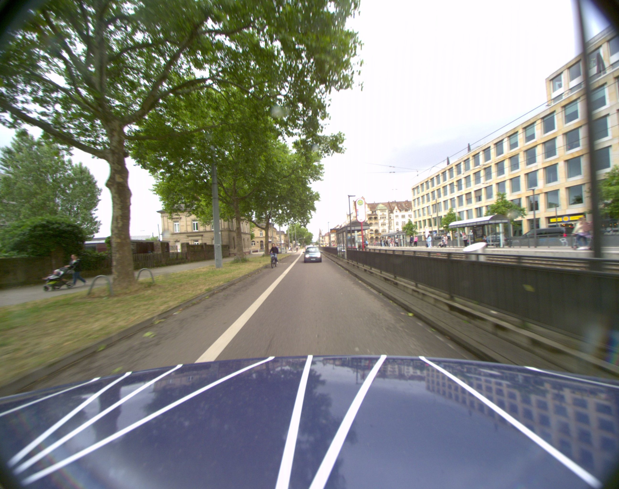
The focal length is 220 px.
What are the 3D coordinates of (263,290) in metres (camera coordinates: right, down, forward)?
(-1.82, 1.68, 8.33)

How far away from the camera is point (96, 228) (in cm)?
2620

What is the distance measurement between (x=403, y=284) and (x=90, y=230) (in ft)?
110

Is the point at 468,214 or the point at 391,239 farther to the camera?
the point at 468,214

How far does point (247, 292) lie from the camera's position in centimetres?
811

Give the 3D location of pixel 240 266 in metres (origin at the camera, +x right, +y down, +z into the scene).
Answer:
(-6.12, 1.69, 18.95)

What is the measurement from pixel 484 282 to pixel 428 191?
7053 cm

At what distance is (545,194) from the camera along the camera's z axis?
32.8 meters

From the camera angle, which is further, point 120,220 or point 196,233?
point 196,233

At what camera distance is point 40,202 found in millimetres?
22001

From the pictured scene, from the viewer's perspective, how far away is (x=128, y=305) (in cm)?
647

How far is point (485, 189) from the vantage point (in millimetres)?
43649

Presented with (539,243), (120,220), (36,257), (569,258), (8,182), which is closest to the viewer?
(120,220)

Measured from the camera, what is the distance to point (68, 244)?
539 inches

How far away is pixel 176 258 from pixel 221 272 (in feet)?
46.2

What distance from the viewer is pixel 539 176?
3324 centimetres

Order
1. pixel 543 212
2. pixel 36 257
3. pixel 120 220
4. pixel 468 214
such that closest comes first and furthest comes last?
pixel 120 220 < pixel 36 257 < pixel 543 212 < pixel 468 214

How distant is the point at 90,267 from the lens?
1507 cm

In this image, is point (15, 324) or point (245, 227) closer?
point (15, 324)

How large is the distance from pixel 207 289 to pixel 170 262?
19.1 m

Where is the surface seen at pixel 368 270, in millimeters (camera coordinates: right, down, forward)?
(2741, 1140, 10369)

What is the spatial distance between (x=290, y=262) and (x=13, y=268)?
16.9 m

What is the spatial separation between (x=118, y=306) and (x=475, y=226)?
2869 cm
